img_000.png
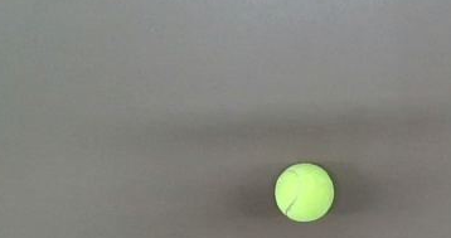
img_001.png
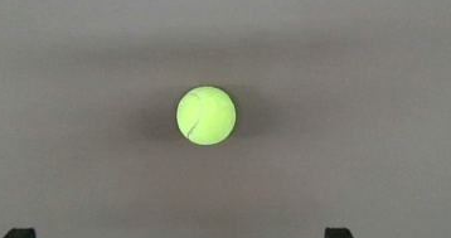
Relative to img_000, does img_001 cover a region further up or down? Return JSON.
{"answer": "down"}
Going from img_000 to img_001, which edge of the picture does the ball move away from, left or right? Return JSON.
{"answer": "right"}
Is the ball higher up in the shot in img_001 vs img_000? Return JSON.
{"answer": "yes"}
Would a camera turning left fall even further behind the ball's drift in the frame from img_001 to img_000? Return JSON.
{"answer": "yes"}
